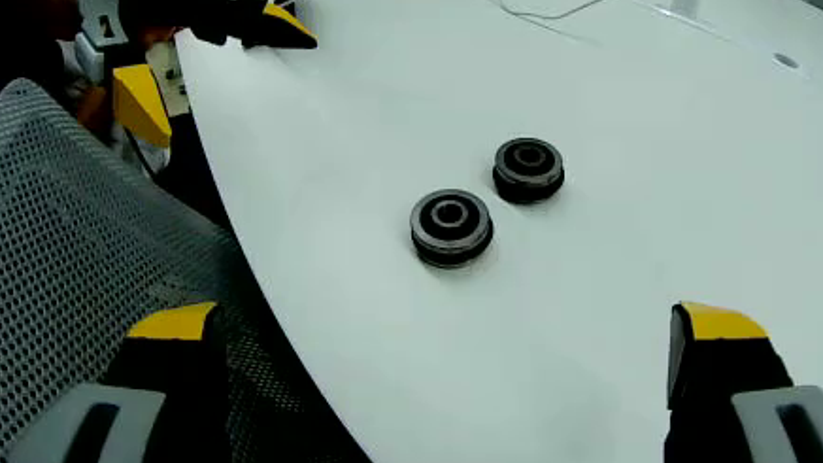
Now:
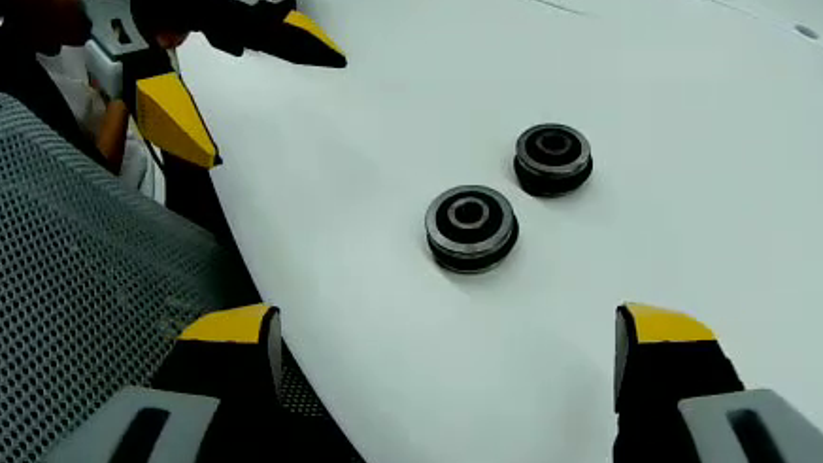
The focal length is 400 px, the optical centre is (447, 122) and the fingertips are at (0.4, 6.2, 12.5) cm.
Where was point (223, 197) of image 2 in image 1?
[220, 186]
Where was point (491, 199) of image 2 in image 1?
[470, 202]
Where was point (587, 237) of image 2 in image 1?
[563, 240]
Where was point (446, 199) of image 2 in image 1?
[429, 200]
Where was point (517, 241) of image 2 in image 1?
[492, 241]
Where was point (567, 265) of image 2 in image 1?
[538, 265]
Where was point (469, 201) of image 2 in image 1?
[450, 203]
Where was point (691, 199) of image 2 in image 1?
[659, 211]
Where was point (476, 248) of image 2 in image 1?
[455, 245]
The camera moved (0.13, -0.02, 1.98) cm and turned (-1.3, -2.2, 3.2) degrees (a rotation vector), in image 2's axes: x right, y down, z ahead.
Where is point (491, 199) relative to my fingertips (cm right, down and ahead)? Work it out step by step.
In image 1: (470, 202)
Lens distortion: small
Corrected for the turn = (470, 202) rotated by (1.3, 2.2, -3.2) degrees = (489, 191)
Shift in y = 191 - 199 = -8 px, too small to triangulate
Depth ~ 18.9 cm
Right of the camera = (x - centre x) * depth / focal length = (491 - 447) * 18.9 / 400 = 2.1 cm
Down from the camera = (y - centre y) * depth / focal length = (199 - 122) * 18.9 / 400 = 3.6 cm
Offset = (right, down, depth) - fingertips = (2.1, 3.6, 18.9) - (0.4, 6.2, 12.5) = (1.7, -2.6, 6.4) cm
Is that point where the fingertips would close? no
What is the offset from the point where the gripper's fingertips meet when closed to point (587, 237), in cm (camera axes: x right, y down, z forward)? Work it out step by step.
In image 1: (563, 240)
Lens distortion: too large to triangulate
Depth ~ 18.7 cm
Right of the camera ~ 7.1 cm
Down from the camera ~ 5.8 cm
Offset = (right, down, depth) - fingertips = (7.1, 5.8, 18.7) - (0.4, 6.2, 12.5) = (6.7, -0.4, 6.2) cm
Is that point where the fingertips would close? no
